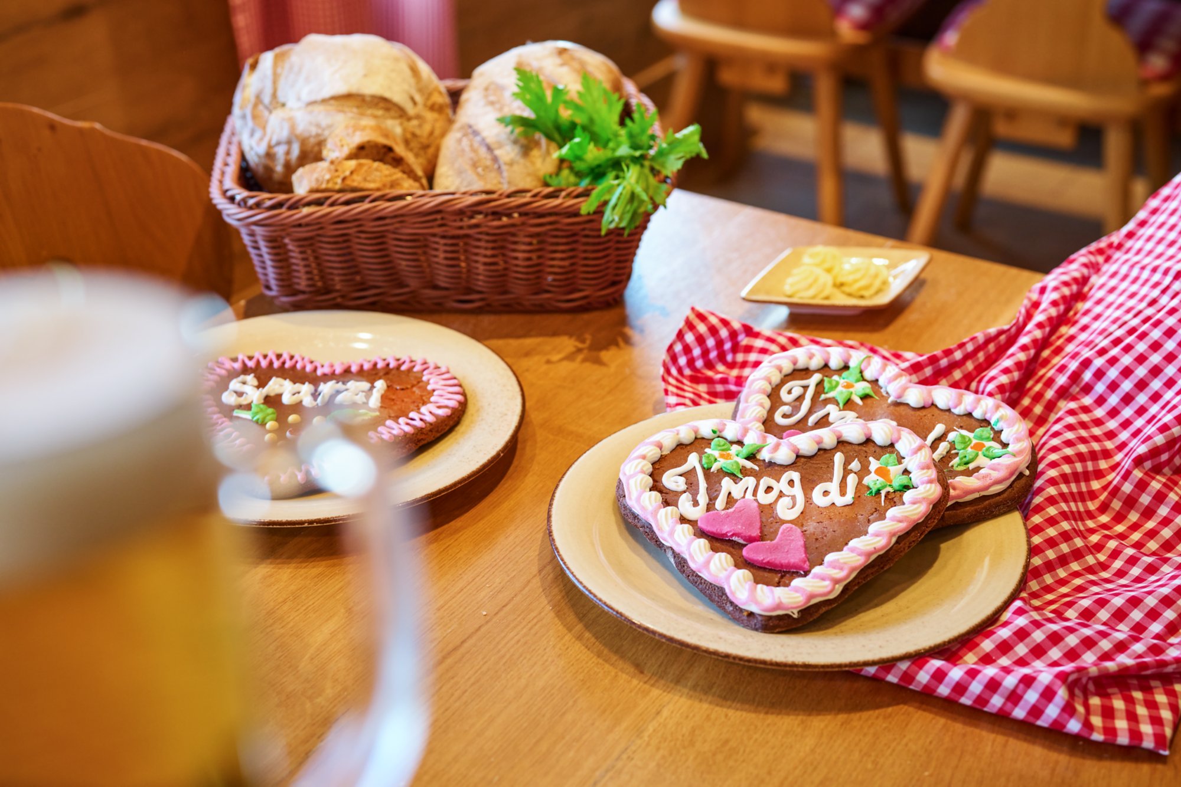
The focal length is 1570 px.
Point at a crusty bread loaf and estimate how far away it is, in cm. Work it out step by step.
Position in the image: (336, 100)
Edges: (232, 112), (445, 93)
Apparent size = √((445 - 232)² + (112 - 93)²) = 214 px
Physical size ≈ 15.9 cm
Depth = focal length · physical size / apparent size = 1570 · 15.9 / 214 = 116.6 cm
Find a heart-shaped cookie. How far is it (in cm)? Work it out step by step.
Position in the image: (790, 510)
Edges: (622, 512), (943, 505)
Apparent size = √((943 - 622)² + (512 - 505)²) = 321 px
Physical size ≈ 17.9 cm
Depth = focal length · physical size / apparent size = 1570 · 17.9 / 321 = 87.5 cm
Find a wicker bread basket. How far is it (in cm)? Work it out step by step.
Position in the image: (425, 242)
Edges: (227, 220), (634, 256)
Apparent size = √((634 - 227)² + (256 - 220)²) = 409 px
Physical size ≈ 29.1 cm
Depth = focal length · physical size / apparent size = 1570 · 29.1 / 409 = 111.7 cm
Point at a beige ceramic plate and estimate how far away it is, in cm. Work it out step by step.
Position in the image: (829, 642)
Edges: (549, 535), (999, 610)
Apparent size = √((999 - 549)² + (610 - 535)²) = 456 px
Physical size ≈ 25.1 cm
Depth = focal length · physical size / apparent size = 1570 · 25.1 / 456 = 86.4 cm
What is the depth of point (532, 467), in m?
0.997
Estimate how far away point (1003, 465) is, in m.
0.898
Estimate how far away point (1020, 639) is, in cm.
84.5
